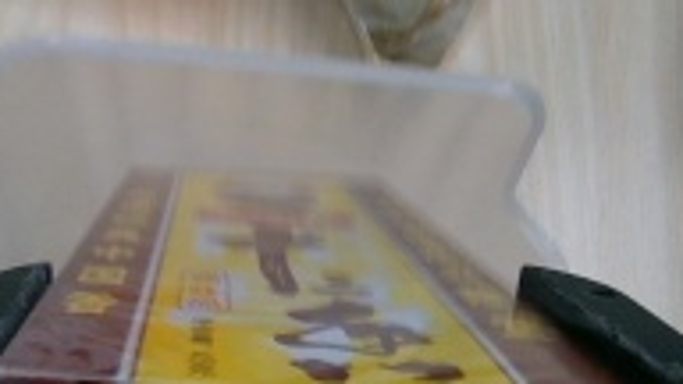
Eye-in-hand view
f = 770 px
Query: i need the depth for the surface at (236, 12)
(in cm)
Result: 28.4
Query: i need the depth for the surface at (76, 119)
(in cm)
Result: 17.2
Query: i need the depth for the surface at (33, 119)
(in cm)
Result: 16.7
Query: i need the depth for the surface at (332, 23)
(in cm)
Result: 28.8
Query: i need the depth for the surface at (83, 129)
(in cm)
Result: 17.5
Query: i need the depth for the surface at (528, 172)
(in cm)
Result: 27.1
